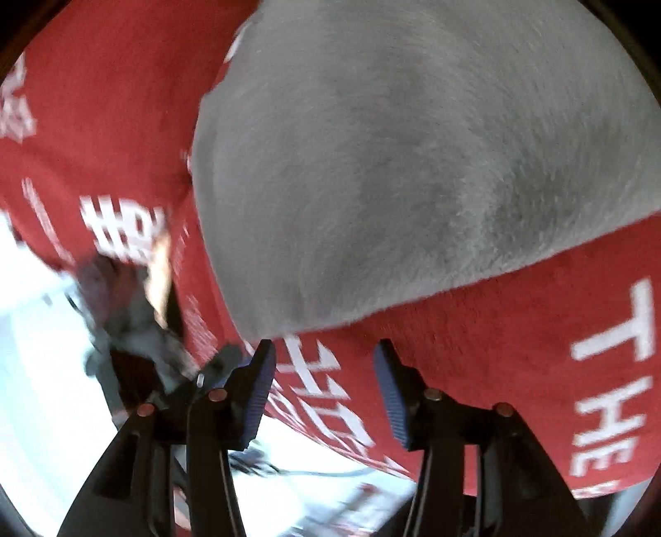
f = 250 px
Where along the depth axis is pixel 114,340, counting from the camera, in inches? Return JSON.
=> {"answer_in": 24.3}
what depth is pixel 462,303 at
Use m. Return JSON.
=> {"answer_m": 0.089}
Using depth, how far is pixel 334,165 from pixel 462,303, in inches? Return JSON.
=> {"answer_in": 3.5}
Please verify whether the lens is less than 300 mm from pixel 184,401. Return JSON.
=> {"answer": true}
